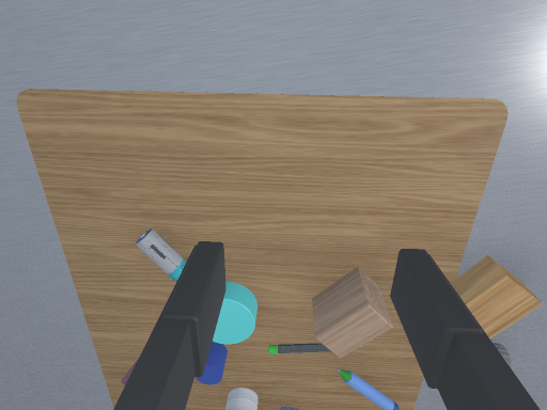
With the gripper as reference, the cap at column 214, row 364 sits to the left.
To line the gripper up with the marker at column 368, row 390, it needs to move 7.8 centimetres right.
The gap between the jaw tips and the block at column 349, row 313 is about 14.7 centimetres.
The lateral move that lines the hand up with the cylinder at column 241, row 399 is 5.2 centimetres left.
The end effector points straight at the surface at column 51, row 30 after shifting 16.3 centimetres left and 8.7 centimetres up.
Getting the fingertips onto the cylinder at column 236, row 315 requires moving 5.0 centimetres left, 13.2 centimetres down and 11.7 centimetres forward.
